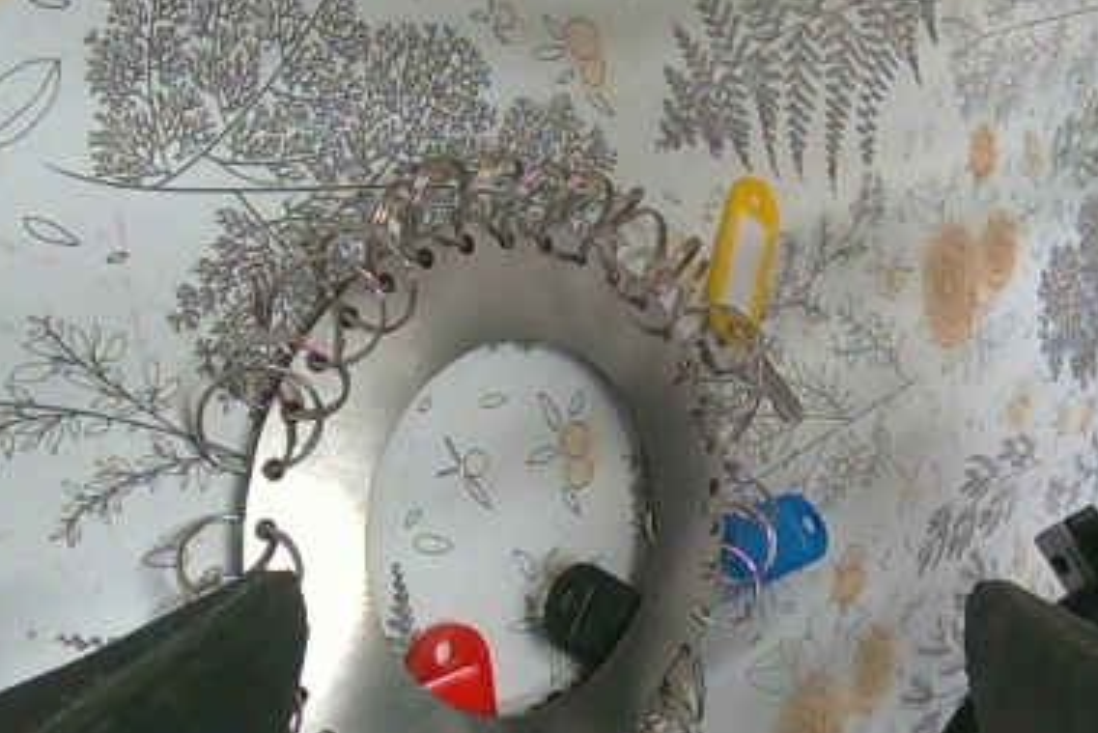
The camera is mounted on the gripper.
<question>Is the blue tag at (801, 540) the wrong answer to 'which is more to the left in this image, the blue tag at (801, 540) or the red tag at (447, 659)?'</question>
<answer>yes</answer>
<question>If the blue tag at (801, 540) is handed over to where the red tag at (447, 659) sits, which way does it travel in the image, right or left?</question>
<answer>left</answer>
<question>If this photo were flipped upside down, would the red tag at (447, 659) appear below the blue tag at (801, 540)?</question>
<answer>no</answer>
